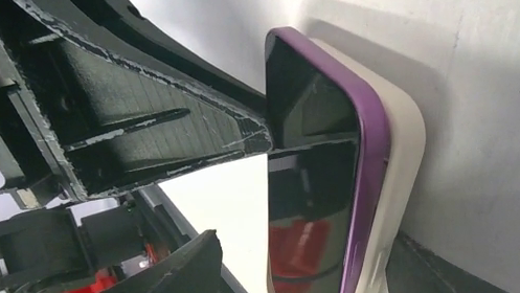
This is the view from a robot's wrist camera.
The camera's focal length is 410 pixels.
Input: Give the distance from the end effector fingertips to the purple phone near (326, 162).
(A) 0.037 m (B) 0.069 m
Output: A
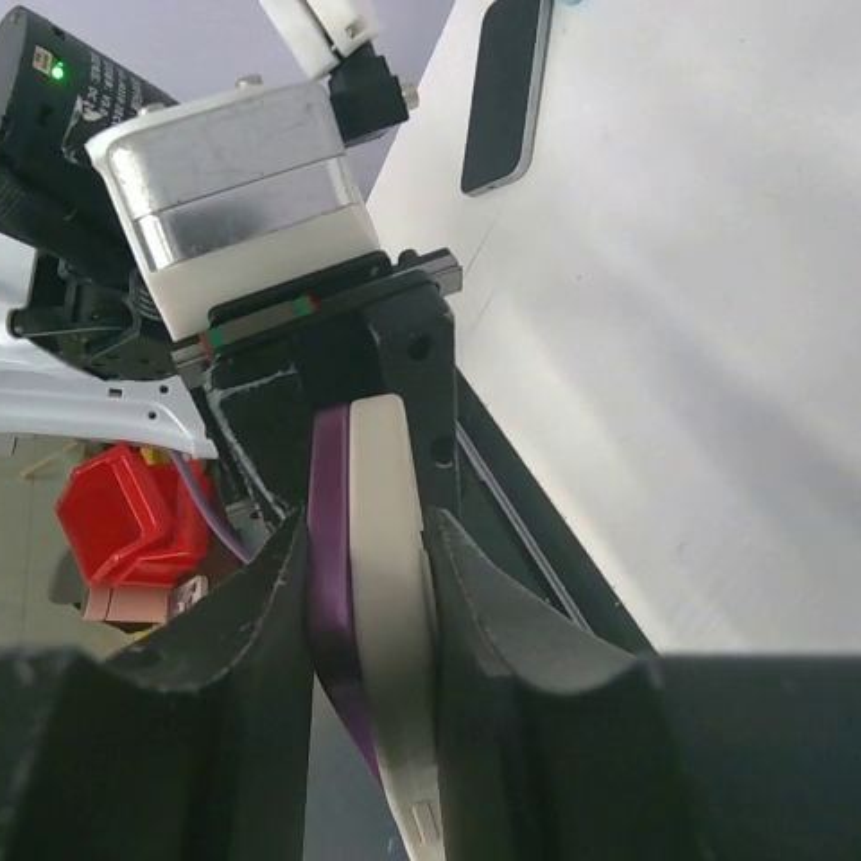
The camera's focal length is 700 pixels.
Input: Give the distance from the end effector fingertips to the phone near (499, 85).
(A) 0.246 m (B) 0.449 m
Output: B
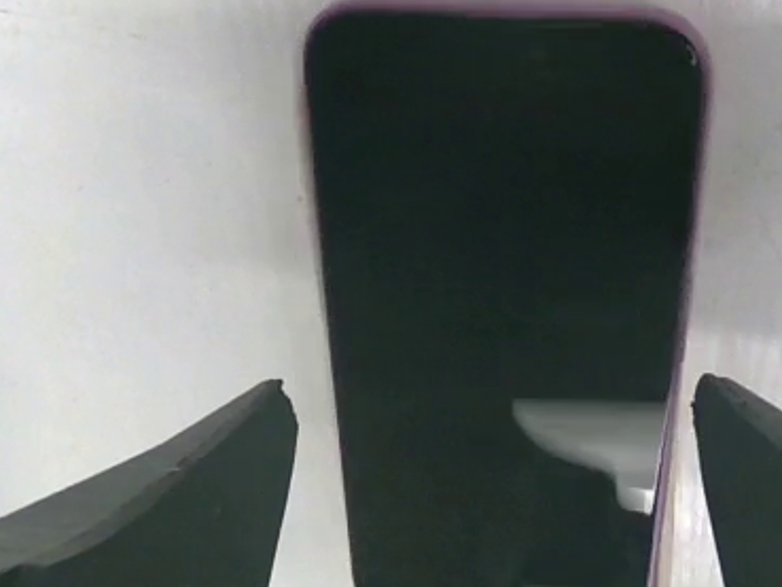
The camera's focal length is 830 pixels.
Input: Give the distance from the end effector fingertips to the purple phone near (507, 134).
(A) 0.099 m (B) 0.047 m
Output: B
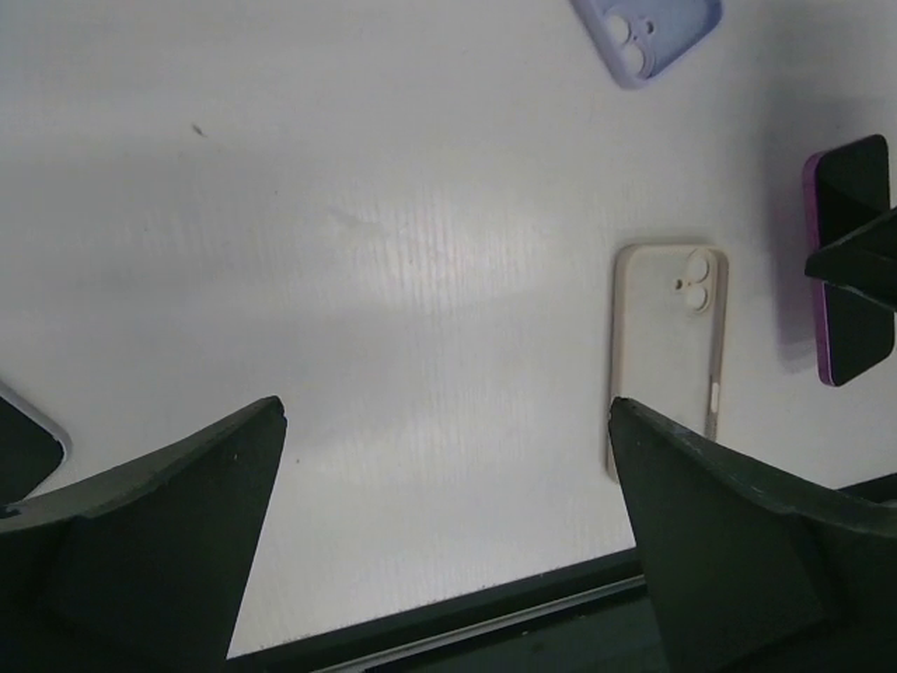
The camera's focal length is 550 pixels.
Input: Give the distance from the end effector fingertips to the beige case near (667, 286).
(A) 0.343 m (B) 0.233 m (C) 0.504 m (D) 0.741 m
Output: B
